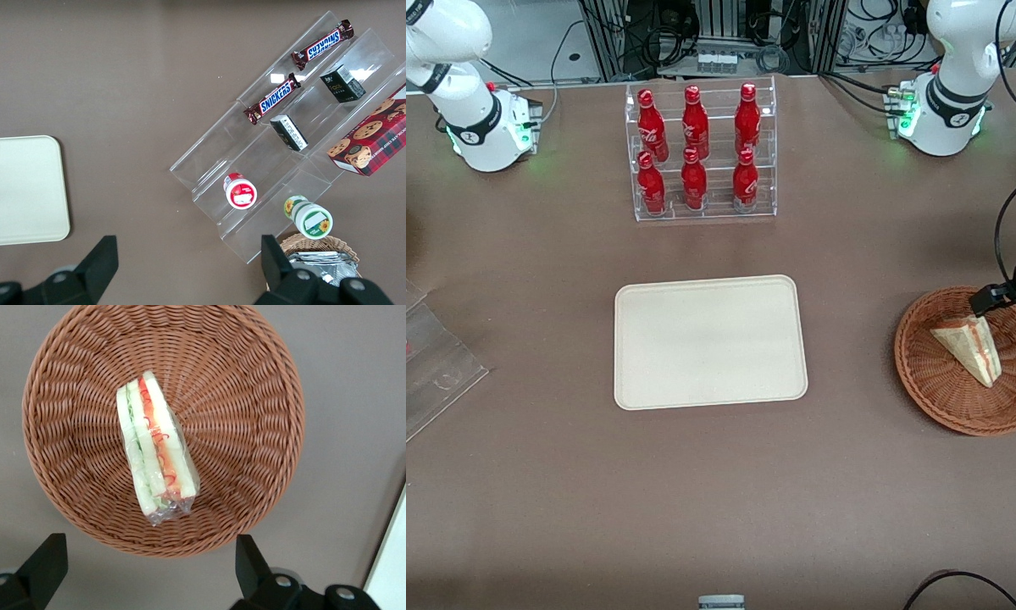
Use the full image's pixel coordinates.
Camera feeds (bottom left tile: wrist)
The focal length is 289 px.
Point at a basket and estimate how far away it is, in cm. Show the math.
Location: (247, 376)
Endpoints: (22, 416), (303, 416)
Apparent size = 303 - 22 = 281 px
Physical size ≈ 28.8 cm
Distance = focal length * physical size / apparent size = 289 * 28.8 / 281 = 29.6 cm
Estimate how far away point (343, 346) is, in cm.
33.2
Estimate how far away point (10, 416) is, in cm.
35.2
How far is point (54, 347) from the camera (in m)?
0.281
